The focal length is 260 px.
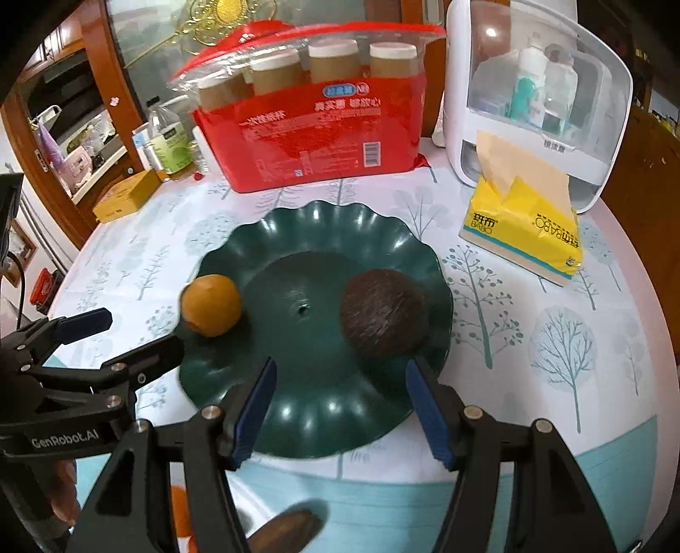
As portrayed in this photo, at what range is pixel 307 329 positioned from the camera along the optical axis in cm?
20.8

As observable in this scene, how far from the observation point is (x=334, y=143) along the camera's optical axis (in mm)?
282

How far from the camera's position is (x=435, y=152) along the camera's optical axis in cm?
36.7

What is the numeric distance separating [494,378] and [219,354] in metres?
0.23

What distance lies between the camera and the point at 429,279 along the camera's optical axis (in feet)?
0.67

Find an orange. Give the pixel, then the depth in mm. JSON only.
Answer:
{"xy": [211, 304], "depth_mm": 186}

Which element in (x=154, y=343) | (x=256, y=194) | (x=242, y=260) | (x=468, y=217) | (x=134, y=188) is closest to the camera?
(x=154, y=343)

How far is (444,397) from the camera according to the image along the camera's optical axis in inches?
3.26

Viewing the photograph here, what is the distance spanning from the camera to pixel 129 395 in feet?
0.24

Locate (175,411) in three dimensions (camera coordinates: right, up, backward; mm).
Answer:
(-149, -107, -181)

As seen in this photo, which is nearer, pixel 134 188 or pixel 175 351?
pixel 175 351

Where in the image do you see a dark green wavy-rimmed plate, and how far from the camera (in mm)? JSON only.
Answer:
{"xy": [315, 217], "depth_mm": 264}

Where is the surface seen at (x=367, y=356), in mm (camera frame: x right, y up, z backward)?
(17, -42, -166)

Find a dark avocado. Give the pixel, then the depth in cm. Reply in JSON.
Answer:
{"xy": [382, 312], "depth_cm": 15.4}

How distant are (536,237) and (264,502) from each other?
321 millimetres

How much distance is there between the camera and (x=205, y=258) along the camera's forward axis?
241mm

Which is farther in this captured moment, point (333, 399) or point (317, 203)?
point (317, 203)

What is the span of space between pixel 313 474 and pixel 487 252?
260mm

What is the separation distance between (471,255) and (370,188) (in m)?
0.16

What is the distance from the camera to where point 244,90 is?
0.704 ft
